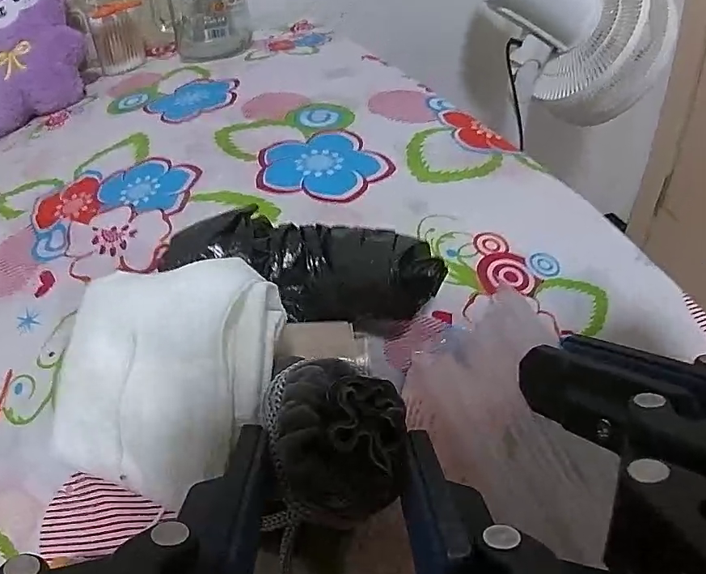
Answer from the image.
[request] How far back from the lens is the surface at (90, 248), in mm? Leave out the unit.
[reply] 252
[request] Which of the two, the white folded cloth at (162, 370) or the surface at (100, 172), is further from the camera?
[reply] surface at (100, 172)
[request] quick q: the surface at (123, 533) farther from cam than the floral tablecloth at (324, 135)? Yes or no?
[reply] No
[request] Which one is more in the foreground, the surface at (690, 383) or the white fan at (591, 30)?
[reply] surface at (690, 383)
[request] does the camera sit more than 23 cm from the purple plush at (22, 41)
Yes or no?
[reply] Yes
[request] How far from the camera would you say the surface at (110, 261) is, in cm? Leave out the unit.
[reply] 24.2
